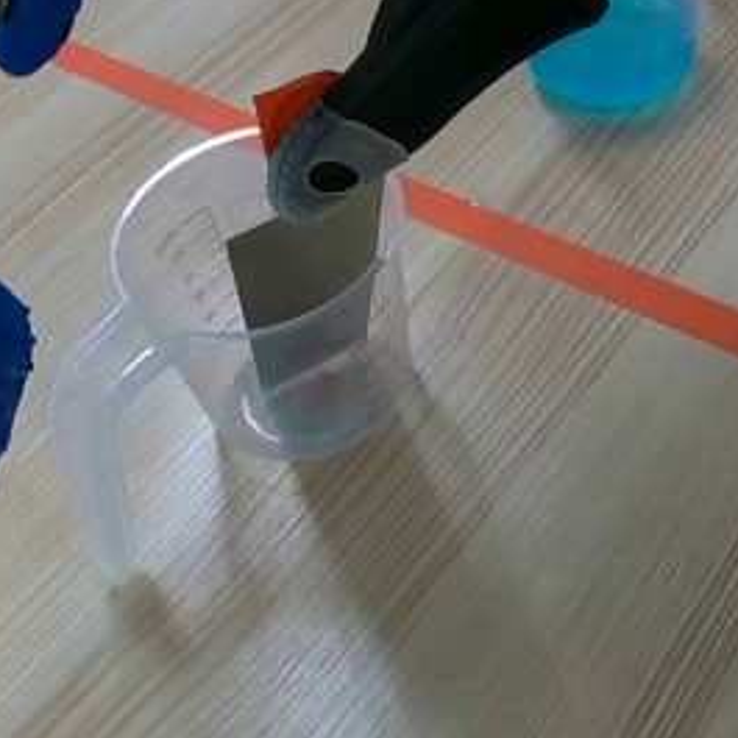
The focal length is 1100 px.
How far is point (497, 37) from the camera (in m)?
0.233
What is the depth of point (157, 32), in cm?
59.4
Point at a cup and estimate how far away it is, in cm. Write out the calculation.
Position in the image: (302, 388)
Edges: (142, 189), (297, 457)
Size in the image = √((297 - 142)² + (457 - 189)²) = 310 px
Physical size ≈ 10.5 cm
Depth = focal length × physical size / size in the image = 1100 × 10.5 / 310 = 37.3 cm
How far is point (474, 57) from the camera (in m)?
0.233
